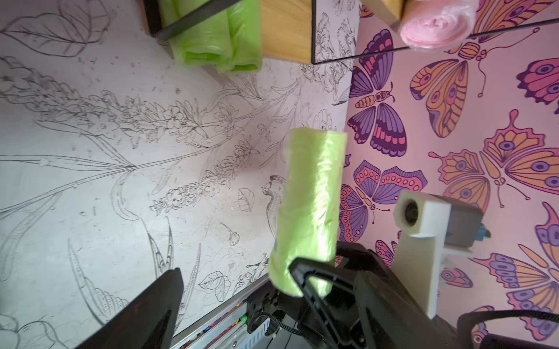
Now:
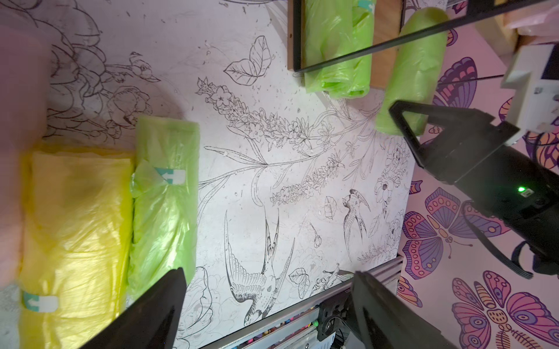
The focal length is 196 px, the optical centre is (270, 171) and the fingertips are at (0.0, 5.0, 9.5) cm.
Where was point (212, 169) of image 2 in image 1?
[19, 188]
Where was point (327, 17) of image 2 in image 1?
out of view
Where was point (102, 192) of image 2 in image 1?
out of view
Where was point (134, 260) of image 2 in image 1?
out of view
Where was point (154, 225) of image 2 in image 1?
out of view
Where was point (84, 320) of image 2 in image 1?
out of view
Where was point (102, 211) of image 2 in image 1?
out of view
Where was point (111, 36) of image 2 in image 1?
out of view
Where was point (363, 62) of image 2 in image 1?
[246, 27]
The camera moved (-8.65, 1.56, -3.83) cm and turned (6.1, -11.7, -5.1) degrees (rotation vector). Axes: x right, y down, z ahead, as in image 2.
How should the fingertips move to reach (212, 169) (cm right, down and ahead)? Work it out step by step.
Same point in image 1: (19, 188)
Lens distortion: small
Corrected for the turn = (19, 188) rotated by (-6.1, 11.7, 5.1) degrees = (101, 187)
Shift in x = 101 − 212 = -111 px
Pixels from centre = 101 − 270 = -169 px
Depth = (focal length × move right − pixels from centre × move ahead) ÷ shift = (196 × (-8.65) − (-169) × (-3.83)) ÷ (-111) = (-1695.4 − 647.27) ÷ (-111) = -2342.67 ÷ (-111) = 21.1 cm
Right of the camera = (x − centre x) × depth ÷ focal length = (212 − 270) × 21.1 ÷ 196 = -6.2 cm
Down from the camera = (y − centre y) × depth ÷ focal length = (169 − 171) × 21.1 ÷ 196 = -0.2 cm
From the fingertips = (right, down, depth) − fingertips = (-6.2, -0.2, 21.1) − (0.0, 5.0, 9.5) = (-6.2, -5.2, 11.6) cm
Is that point where the fingertips would close? no
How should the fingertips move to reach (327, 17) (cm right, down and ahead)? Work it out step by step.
Same point in image 1: out of view, so can't triangulate
Depth ≈ 20.7 cm
Right of the camera ≈ 6.0 cm
Down from the camera ≈ -15.3 cm
From the fingertips = (right, down, depth) − fingertips = (6.0, -15.3, 20.7) − (0.0, 5.0, 9.5) = (6.0, -20.3, 11.2) cm
Is that point where the fingertips would close? no
